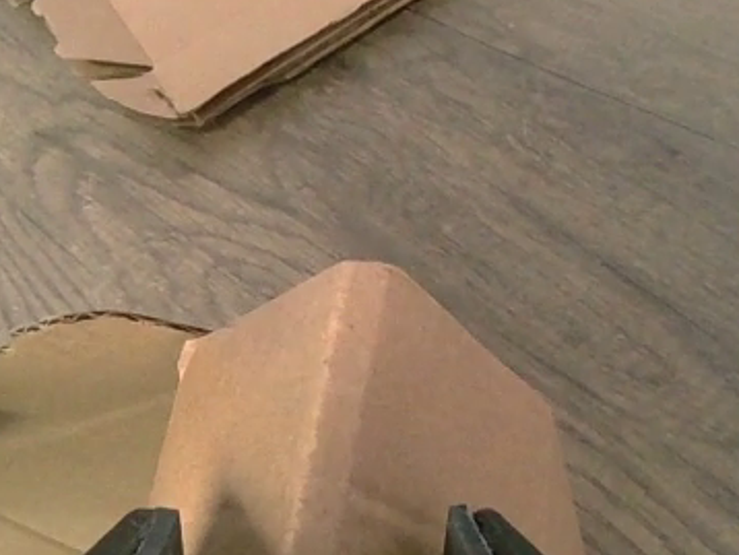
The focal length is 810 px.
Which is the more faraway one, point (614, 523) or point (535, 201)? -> point (535, 201)
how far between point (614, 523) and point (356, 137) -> 21.8 cm
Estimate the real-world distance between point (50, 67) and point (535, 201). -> 32.5 cm
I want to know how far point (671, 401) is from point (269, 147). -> 23.0 cm
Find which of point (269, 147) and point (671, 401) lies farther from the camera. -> point (269, 147)
